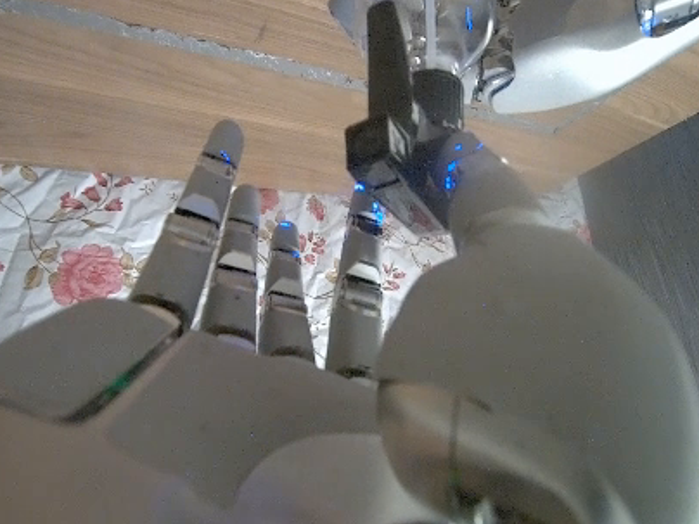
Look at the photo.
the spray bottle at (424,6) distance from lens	0.175 m
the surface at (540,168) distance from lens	0.749 m
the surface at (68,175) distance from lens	0.534 m
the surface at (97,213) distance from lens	0.537 m
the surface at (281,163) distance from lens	0.596 m
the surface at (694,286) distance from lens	1.593 m
